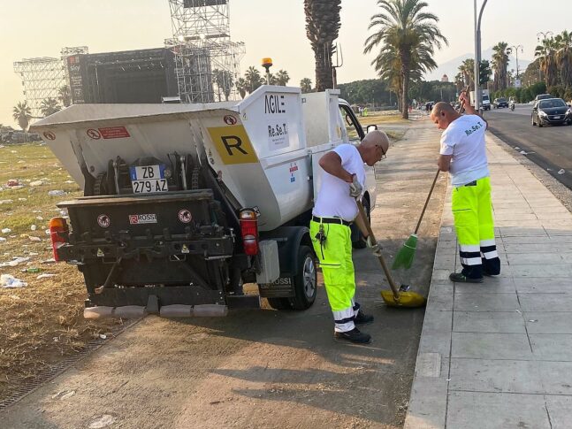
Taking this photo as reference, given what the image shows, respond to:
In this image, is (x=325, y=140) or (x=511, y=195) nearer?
(x=325, y=140)

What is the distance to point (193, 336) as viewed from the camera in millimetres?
5607

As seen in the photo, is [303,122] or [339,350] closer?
[339,350]

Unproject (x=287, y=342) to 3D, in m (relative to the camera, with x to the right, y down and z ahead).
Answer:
(0.02, 1.07, 5.27)

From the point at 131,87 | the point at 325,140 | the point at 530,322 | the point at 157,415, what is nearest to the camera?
the point at 157,415

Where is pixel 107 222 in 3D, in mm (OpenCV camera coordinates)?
(-1501, 67, 5333)

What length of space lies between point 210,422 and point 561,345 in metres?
2.45

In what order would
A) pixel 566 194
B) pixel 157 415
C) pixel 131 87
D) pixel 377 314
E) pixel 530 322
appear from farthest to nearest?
pixel 131 87 → pixel 566 194 → pixel 377 314 → pixel 530 322 → pixel 157 415

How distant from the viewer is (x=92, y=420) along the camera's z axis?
4061 millimetres

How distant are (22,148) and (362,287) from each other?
4476 cm

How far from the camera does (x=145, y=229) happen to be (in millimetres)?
5251

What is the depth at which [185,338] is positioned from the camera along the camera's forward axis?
18.3 ft

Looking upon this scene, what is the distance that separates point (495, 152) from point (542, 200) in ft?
32.8

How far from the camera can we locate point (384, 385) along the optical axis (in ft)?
14.0

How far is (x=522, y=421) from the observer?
3395 mm

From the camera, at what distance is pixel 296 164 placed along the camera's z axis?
6335 mm

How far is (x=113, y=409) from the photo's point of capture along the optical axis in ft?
13.8

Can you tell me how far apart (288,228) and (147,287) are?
4.59 ft

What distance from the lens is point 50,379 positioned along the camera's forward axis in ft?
15.7

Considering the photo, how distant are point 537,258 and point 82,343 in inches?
183

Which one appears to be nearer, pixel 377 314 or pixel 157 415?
pixel 157 415

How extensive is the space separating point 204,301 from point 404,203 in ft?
24.8

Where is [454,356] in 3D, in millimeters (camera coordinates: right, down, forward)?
(1168, 978, 4325)
